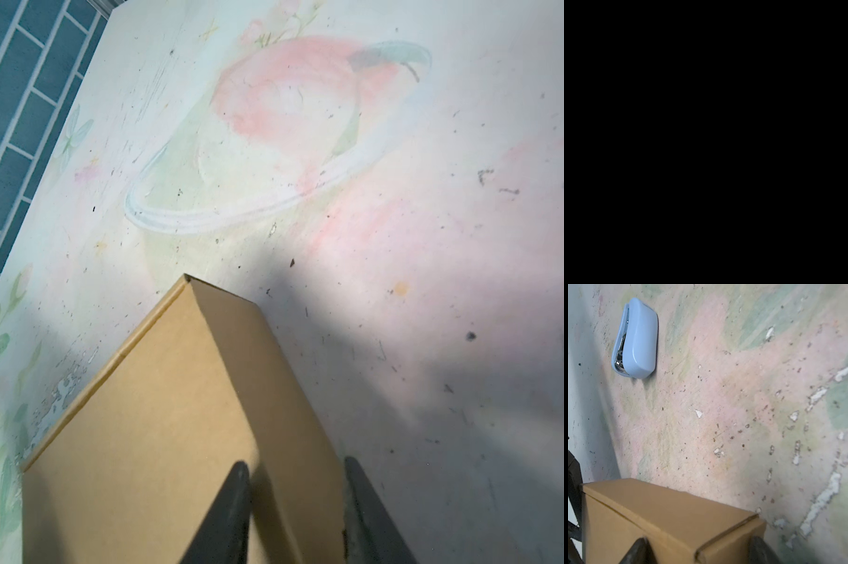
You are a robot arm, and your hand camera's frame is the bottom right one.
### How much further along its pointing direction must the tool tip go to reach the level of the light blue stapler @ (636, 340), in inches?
That'd be 4in.

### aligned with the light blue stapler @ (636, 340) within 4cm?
No.

